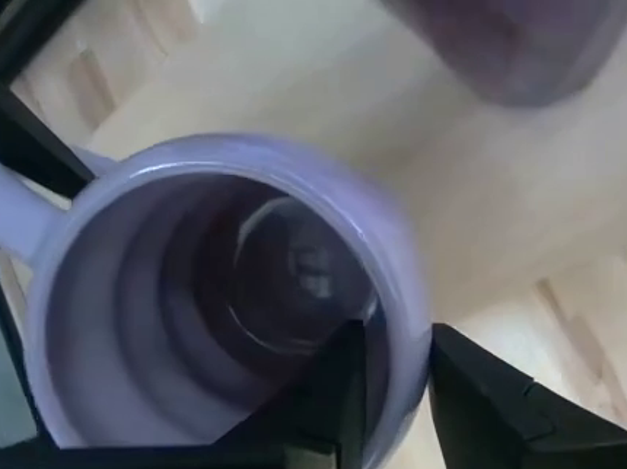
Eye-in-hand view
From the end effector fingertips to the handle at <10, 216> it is 8.9 cm.
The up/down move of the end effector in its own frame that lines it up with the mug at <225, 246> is 1.1 cm up.
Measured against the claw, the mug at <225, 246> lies left.
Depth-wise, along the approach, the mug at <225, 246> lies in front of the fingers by 3.4 cm.
